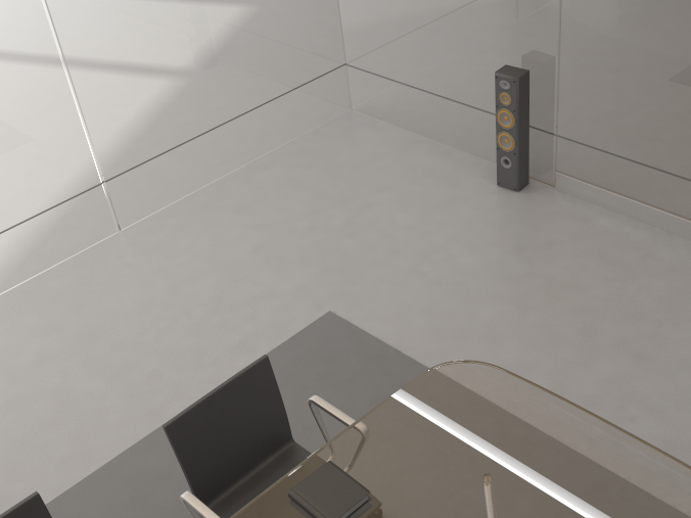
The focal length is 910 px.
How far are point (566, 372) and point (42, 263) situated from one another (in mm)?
2887

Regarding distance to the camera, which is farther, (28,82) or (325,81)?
(325,81)

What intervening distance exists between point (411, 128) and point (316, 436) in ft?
8.74

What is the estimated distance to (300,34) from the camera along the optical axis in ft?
18.7

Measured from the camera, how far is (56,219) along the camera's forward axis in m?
5.00

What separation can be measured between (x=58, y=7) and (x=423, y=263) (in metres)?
2.21

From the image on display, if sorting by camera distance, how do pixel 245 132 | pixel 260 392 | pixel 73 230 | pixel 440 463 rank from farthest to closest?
pixel 245 132
pixel 73 230
pixel 260 392
pixel 440 463

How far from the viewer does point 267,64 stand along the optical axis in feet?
18.4

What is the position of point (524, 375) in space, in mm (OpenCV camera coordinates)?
(792, 514, 3951)

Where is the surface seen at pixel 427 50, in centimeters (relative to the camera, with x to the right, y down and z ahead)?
(49, -124, 541)

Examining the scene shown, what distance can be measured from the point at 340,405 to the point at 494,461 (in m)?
1.37

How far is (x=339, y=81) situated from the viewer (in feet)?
20.0

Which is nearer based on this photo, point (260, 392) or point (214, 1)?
point (260, 392)

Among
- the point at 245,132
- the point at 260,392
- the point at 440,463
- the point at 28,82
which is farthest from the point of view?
the point at 245,132

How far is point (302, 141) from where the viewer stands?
596 cm

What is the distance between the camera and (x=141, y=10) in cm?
491

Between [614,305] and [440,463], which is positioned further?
[614,305]

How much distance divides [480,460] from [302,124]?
3714 mm

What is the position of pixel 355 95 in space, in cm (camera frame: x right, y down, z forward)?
(7, -110, 614)

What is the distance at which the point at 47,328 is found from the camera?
4.65 metres

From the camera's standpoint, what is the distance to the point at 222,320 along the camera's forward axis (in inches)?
178

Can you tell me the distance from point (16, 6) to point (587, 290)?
10.0ft

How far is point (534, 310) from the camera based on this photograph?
14.1ft
